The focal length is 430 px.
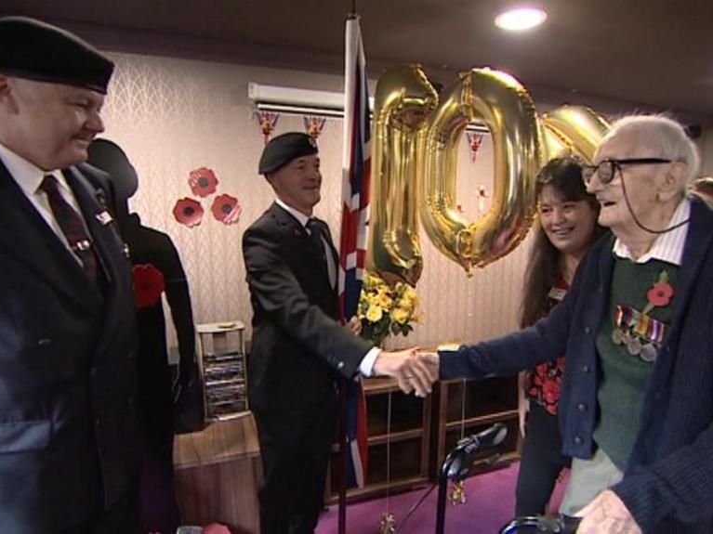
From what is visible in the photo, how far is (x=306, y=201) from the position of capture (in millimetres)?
1413

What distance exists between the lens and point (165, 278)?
4.71 feet

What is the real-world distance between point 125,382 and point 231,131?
44.5 inches

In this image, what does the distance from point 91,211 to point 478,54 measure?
137 cm

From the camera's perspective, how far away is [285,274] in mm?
1299

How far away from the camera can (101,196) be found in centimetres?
104

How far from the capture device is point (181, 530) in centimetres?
148

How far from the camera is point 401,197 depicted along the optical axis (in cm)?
148

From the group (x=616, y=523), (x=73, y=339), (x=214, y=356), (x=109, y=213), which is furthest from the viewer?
(x=214, y=356)

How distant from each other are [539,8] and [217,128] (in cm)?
120

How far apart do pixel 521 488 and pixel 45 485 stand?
4.10 ft

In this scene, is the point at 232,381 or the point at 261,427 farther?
the point at 232,381

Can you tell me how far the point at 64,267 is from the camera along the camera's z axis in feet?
2.73

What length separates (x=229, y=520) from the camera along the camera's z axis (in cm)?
161

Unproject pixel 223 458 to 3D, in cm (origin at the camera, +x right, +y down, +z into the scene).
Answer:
(-48, 69, 158)

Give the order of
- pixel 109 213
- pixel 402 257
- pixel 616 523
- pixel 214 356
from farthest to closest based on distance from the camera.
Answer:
pixel 214 356, pixel 402 257, pixel 109 213, pixel 616 523

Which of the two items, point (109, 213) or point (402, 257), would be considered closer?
point (109, 213)

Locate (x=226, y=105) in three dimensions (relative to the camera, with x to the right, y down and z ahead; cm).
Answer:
(-51, -64, 173)

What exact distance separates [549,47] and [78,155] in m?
1.46

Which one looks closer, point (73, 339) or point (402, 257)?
point (73, 339)

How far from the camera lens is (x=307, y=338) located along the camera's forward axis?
4.01 feet

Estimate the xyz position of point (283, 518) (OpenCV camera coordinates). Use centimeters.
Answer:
(-24, 84, 145)

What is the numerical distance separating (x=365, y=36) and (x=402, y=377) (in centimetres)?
114
